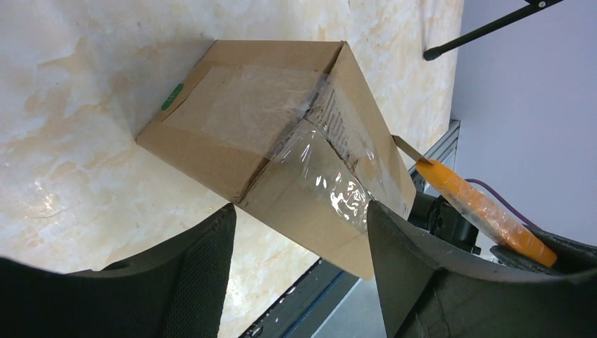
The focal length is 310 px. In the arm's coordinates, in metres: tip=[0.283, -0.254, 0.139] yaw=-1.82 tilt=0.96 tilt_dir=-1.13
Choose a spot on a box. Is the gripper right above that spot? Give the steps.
Box: at (267, 127)
Going straight down, the gripper lands at: (295, 205)
Offset right in the image ≈ -0.007 m
Offset up in the image ≈ 0.039 m
Image right, in the arm's axes = (cos(yaw), sin(yaw)) = (cos(-1.82), sin(-1.82)) = (-0.247, -0.969)
Image up, in the arm's axes = (-sin(yaw), cos(yaw)) = (0.969, -0.247)
Move = offset right × image right + offset up × image up = -0.007 × (-0.247, -0.969) + 0.039 × (0.969, -0.247) = (0.040, -0.003) m
New position = tip + move = (0.283, -0.254) + (0.040, -0.003) = (0.323, -0.257) m
Distance to move = √(0.040² + (-0.003)²) = 0.040 m
Lined up (within 0.02 m)? 0.040 ≥ 0.02, so no
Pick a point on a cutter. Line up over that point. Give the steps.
Cutter: at (479, 207)
Going straight down, the gripper lands at: (295, 205)
Offset right in the image ≈ 0.111 m
Offset up in the image ≈ -0.021 m
Image right, in the arm's axes = (cos(yaw), sin(yaw)) = (cos(-1.82), sin(-1.82)) = (-0.247, -0.969)
Image up, in the arm's axes = (-sin(yaw), cos(yaw)) = (0.969, -0.247)
Move = offset right × image right + offset up × image up = 0.111 × (-0.247, -0.969) + (-0.021) × (0.969, -0.247) = (-0.048, -0.102) m
New position = tip + move = (0.283, -0.254) + (-0.048, -0.102) = (0.235, -0.356) m
Distance to move = √((-0.048)² + (-0.102)²) = 0.113 m
Lined up before the move (within 0.02 m)? 0.113 ≥ 0.02, so no
